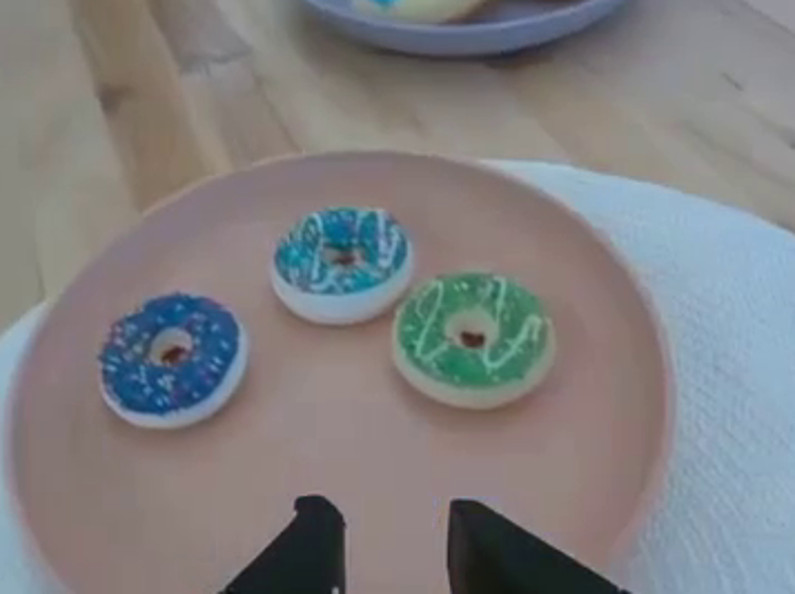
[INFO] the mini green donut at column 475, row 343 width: 1.9 in
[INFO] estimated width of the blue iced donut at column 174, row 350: 1.9 in
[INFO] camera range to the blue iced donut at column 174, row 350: 9.1 in
